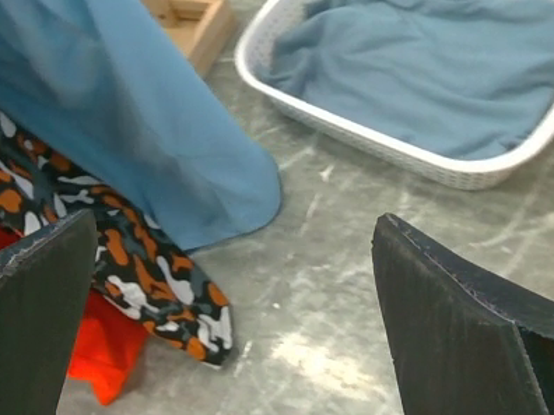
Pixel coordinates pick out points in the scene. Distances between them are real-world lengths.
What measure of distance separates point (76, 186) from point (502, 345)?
0.47 meters

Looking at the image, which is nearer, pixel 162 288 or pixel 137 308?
pixel 137 308

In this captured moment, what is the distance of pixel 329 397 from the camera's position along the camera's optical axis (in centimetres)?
52.4

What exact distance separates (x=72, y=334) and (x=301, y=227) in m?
0.48

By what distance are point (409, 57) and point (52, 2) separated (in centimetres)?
40.6

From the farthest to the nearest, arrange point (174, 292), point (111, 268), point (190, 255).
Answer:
1. point (190, 255)
2. point (174, 292)
3. point (111, 268)

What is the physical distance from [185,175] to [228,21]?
1.027 ft

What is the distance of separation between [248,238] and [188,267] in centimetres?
8.0

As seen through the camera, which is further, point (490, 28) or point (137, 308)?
point (490, 28)

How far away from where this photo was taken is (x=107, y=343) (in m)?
0.55

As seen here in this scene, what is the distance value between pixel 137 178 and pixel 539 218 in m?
0.40

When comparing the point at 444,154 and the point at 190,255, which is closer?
the point at 444,154

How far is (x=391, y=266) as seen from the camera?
5.13 inches

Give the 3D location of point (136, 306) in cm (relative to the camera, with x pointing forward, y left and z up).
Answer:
(47.2, 12.1, -8.4)

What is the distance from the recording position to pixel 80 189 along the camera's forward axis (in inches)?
19.42

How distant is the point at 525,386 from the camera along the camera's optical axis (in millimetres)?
68

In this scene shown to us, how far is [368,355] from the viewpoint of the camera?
0.53 metres

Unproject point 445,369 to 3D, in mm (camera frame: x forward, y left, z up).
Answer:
(96, -28, -27)

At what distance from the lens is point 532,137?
49.5 centimetres

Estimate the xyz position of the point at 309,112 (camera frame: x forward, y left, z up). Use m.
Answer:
(0.570, -0.034, 0.100)

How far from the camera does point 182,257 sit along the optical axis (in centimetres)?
57.6

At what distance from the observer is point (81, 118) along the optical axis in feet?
1.57

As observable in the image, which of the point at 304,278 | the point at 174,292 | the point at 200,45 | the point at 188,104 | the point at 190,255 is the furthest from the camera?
the point at 200,45
